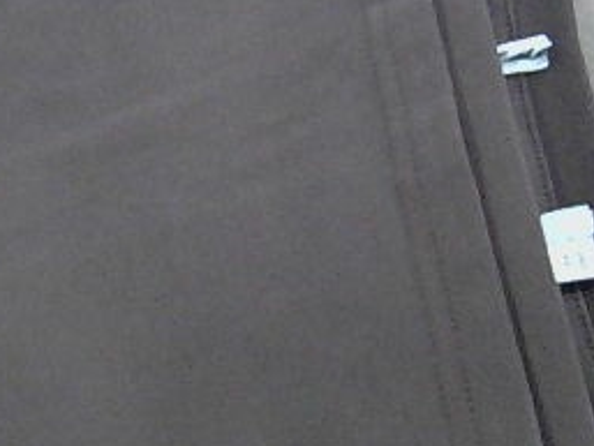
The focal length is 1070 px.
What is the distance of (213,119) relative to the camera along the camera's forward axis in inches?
12.05

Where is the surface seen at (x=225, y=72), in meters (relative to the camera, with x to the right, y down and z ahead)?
(-0.021, -0.043, 0.311)

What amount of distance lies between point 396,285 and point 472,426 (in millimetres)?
41

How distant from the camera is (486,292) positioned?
25.7 centimetres

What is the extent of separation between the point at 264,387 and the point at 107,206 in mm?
76

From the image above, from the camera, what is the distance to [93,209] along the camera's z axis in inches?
12.12

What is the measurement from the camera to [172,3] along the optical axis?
1.079 feet

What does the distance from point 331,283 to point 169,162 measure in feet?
0.21

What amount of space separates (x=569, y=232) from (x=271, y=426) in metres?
0.09

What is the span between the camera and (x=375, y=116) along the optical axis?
0.29 meters

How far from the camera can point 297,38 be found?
1.007 feet

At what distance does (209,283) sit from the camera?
28.5 centimetres

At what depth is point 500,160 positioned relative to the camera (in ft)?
0.89

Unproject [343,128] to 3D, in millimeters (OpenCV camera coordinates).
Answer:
(12, -25, 290)

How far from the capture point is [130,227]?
0.987 ft

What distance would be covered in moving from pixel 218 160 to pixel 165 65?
0.04m

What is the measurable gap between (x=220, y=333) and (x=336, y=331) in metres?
0.03

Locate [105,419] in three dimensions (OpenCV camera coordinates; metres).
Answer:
(-0.051, 0.052, 0.279)

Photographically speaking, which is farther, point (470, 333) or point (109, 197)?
point (109, 197)

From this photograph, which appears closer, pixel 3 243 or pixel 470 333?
pixel 470 333
